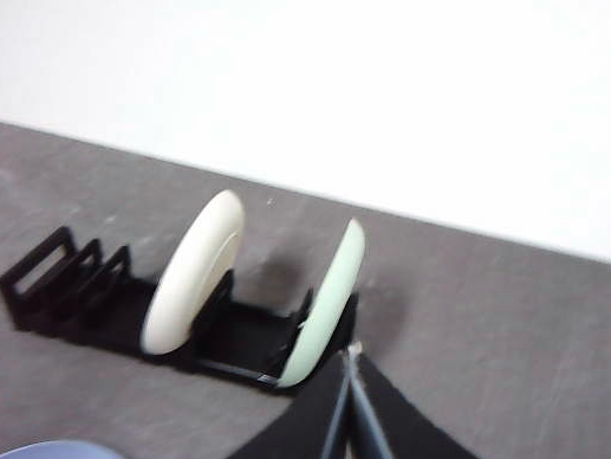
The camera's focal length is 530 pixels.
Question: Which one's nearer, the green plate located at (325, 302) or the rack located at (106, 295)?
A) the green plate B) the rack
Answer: A

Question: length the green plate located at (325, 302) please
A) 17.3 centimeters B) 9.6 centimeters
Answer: A

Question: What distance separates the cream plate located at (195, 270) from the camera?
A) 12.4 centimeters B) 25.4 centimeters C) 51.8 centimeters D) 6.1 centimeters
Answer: C

